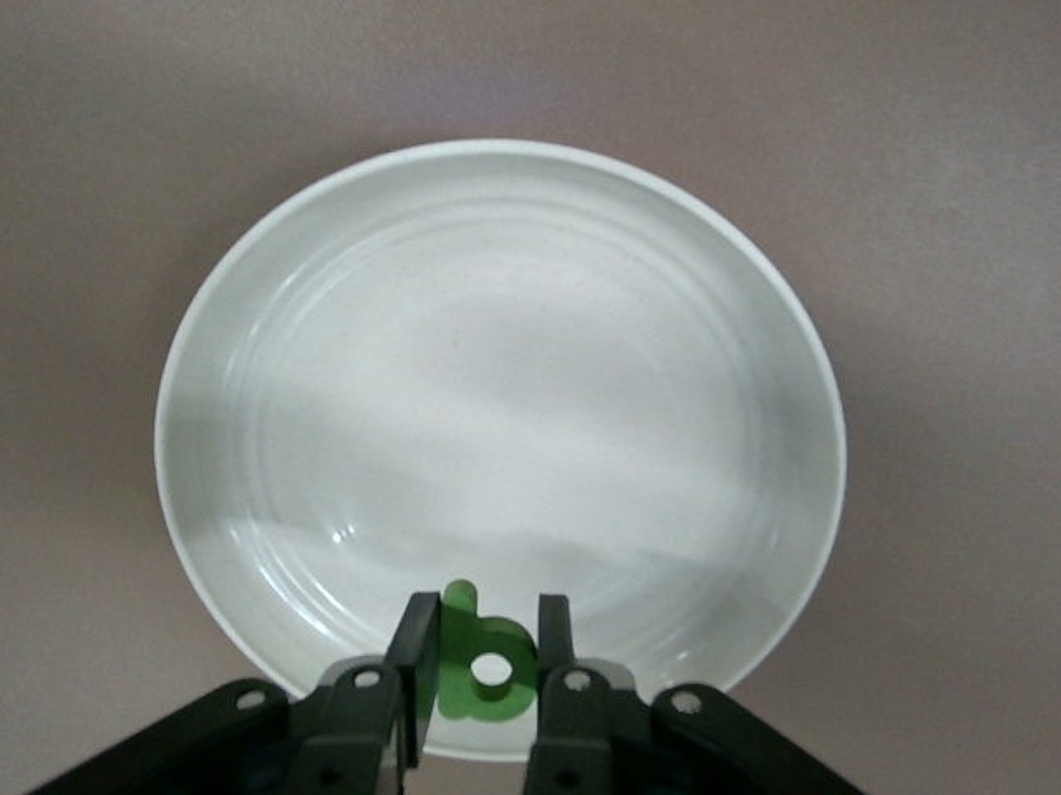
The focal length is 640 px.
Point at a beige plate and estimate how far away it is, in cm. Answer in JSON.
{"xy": [498, 381], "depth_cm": 19.7}
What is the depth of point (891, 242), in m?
0.184
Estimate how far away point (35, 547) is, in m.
0.223
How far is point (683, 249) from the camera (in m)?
0.171
